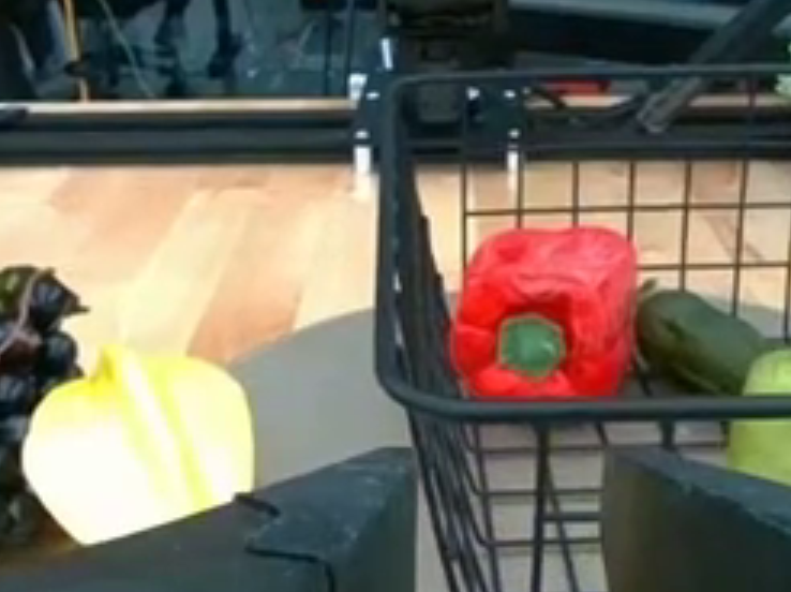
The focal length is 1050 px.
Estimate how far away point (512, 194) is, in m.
0.67
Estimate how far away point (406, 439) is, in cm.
43.0
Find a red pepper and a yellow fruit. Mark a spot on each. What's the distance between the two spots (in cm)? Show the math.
Red pepper: at (551, 287), depth ≈ 40.9 cm
Yellow fruit: at (136, 452), depth ≈ 32.4 cm
Offset in the image plane ≈ 15.0 cm
Depth offset = 40.9 − 32.4 = 8.5 cm
Total distance = √(offset in the image plane² + depth offset²) = √(15.0² + 8.5²) = 17.2 cm
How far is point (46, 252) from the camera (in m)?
0.62
